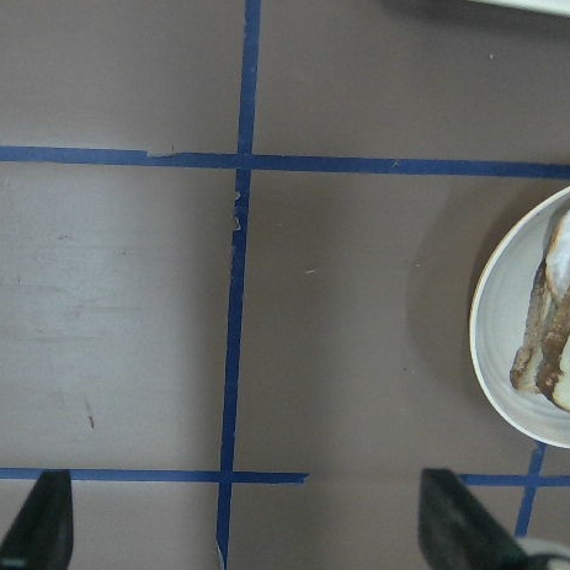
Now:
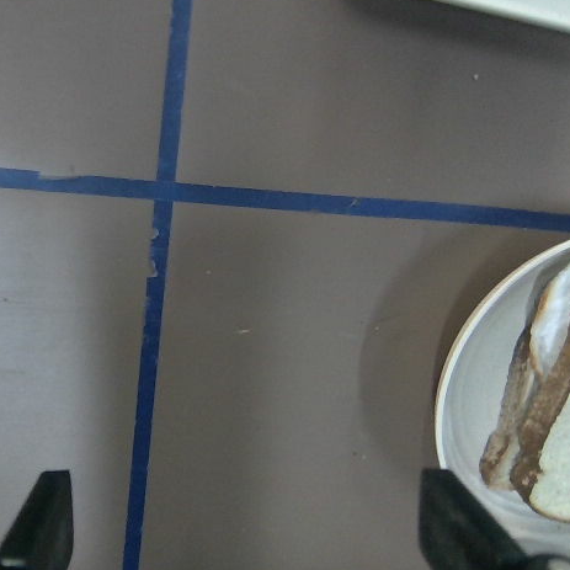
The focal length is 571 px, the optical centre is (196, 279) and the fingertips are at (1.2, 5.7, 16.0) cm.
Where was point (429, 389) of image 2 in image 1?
[464, 313]
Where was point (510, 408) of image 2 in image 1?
[532, 325]
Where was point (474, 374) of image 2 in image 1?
[501, 300]
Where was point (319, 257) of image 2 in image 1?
[369, 209]
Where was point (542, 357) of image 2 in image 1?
[556, 282]
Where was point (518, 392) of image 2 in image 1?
[539, 312]
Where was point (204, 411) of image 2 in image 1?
[281, 337]
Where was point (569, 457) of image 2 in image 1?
out of view
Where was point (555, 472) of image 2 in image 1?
out of view
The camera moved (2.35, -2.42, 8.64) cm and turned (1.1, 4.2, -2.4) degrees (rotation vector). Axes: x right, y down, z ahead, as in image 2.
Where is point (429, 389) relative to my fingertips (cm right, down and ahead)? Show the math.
Match in image 1: (464, 313)
Lens distortion: small
Without the rotation = (464, 313) rotated by (-1.1, -4.2, 2.4) degrees = (413, 333)
Shift in y = 333 - 389 = -56 px
Pixels from centre = 333 - 279 = 54 px
Depth = (focal length * move down - pixels from centre * move ahead) / shift = (571 * (-2.42) - 54 * 8.64) / (-56) = (-1381.82 - 466.56) / (-56) = -1848.38 / (-56) = 33.0 cm
Right of the camera = (x - centre x) * depth / focal length = (429 - 196) * 33.0 / 571 = 13.5 cm
Down from the camera = (y - centre y) * depth / focal length = (389 - 279) * 33.0 / 571 = 6.4 cm
Offset = (right, down, depth) - fingertips = (13.5, 6.4, 33.0) - (1.2, 5.7, 16.0) = (12.3, 0.7, 17.0) cm
Is that point where the fingertips would close? no
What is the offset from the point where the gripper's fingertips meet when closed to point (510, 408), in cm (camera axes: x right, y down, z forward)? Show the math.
Match in image 1: (532, 325)
Lens distortion: small
Without the rotation = (532, 325) rotated by (-1.1, -4.2, 2.4) degrees = (476, 347)
Shift in y = 347 - 408 = -61 px
Pixels from centre = 347 - 279 = 68 px
Depth = (focal length * move down - pixels from centre * move ahead) / shift = (571 * (-2.42) - 68 * 8.64) / (-61) = (-1381.82 - 587.52) / (-61) = -1969.34 / (-61) = 32.3 cm
Right of the camera = (x - centre x) * depth / focal length = (510 - 196) * 32.3 / 571 = 17.8 cm
Down from the camera = (y - centre y) * depth / focal length = (408 - 279) * 32.3 / 571 = 7.3 cm
Offset = (right, down, depth) - fingertips = (17.8, 7.3, 32.3) - (1.2, 5.7, 16.0) = (16.6, 1.6, 16.3) cm
Is that point where the fingertips would close? no
